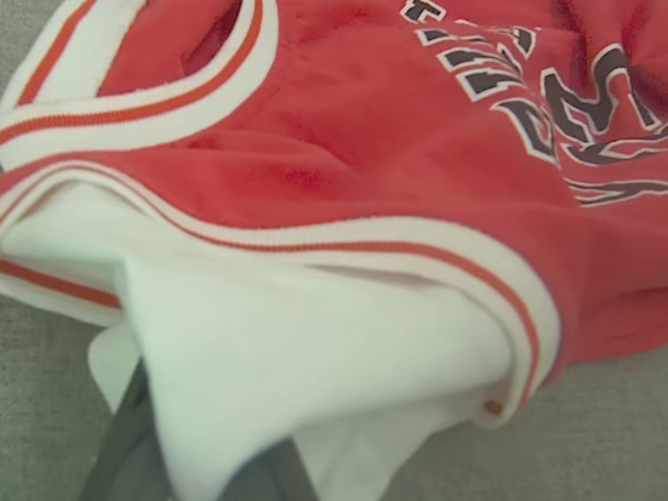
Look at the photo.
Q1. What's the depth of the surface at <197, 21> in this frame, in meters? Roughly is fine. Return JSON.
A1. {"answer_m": 0.19}

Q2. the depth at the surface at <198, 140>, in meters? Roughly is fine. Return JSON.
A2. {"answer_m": 0.16}

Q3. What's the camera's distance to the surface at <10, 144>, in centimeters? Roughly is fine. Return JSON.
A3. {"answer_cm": 13}

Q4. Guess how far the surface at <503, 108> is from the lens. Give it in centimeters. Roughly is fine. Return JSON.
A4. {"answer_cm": 20}

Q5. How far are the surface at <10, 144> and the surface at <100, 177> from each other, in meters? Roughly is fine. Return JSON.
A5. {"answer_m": 0.03}

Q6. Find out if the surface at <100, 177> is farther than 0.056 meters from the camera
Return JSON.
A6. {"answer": true}

